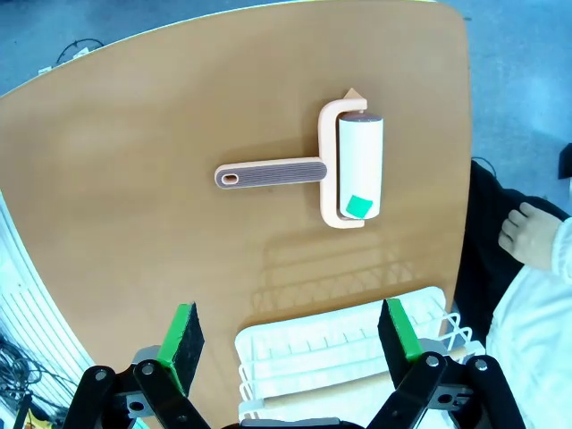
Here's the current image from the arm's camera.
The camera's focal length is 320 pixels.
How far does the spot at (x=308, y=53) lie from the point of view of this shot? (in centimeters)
Approximately 29.2 cm.

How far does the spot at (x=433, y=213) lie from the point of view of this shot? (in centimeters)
Approximately 38.8 cm.

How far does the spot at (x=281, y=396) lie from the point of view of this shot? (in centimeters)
Approximately 31.3 cm.

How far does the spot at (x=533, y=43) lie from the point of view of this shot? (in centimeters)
Approximately 99.3 cm.

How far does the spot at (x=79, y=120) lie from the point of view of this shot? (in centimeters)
Approximately 28.5 cm.

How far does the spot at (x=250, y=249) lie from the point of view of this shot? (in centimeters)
Approximately 37.7 cm.

